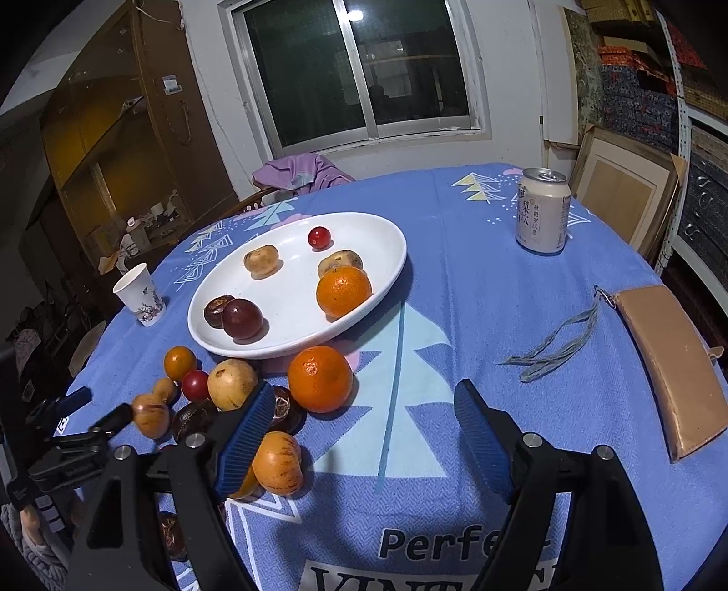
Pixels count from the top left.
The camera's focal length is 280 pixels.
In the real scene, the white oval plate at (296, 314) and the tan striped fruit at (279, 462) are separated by 161 mm, point to point.
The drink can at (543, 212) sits 241 mm from the camera.
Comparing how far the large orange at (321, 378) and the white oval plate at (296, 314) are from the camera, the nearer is the large orange.
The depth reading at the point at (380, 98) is 1114 mm.
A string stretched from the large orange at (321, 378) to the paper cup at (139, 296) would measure 351 mm.
